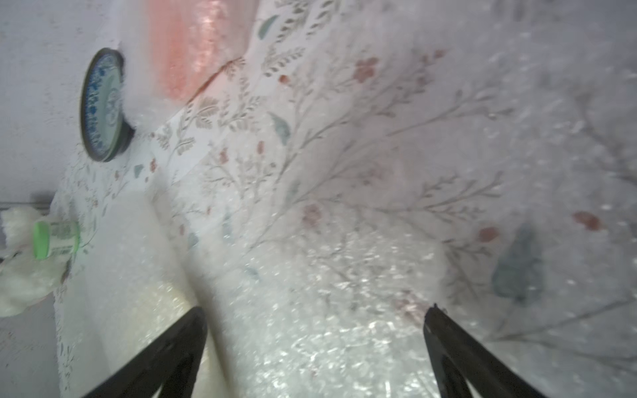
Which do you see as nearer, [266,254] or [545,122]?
[545,122]

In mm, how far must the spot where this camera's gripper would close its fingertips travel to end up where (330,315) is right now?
51

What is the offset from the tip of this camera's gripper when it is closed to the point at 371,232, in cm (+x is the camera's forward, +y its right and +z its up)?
(3.3, 3.2, 3.1)

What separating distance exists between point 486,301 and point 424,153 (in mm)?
70

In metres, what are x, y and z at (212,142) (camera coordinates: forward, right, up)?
(0.215, -0.100, 0.048)

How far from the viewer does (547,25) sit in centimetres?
9.1

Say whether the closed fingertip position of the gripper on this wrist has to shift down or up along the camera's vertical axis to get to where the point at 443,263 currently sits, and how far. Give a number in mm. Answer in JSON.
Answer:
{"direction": "up", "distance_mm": 20}

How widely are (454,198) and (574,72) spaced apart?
0.061 m

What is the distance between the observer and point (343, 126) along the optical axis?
0.457 feet

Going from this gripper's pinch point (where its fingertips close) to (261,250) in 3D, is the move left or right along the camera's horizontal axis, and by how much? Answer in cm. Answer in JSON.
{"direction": "left", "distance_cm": 4.3}

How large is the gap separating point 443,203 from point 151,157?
329mm

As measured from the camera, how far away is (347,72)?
5.47 inches

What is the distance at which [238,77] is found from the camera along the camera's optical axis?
0.196 metres

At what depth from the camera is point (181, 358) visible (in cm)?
7.9

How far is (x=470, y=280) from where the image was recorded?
103 millimetres

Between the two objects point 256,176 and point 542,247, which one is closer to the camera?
point 542,247

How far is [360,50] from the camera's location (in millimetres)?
135

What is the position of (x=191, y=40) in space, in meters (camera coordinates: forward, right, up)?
(0.180, -0.100, 0.118)

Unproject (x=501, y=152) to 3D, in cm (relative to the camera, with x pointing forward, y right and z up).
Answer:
(9.8, 8.2, 1.8)

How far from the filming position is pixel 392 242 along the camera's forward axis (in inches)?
4.79

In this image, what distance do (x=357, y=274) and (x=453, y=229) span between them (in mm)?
56

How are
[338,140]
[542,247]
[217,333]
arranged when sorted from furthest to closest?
[217,333]
[338,140]
[542,247]

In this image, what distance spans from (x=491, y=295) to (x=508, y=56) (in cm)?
9.9

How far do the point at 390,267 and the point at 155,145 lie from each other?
306mm

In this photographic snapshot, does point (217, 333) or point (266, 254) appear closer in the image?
point (266, 254)

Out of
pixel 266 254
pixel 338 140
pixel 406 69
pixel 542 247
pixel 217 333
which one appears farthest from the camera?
pixel 217 333

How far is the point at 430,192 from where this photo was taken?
11.2 cm
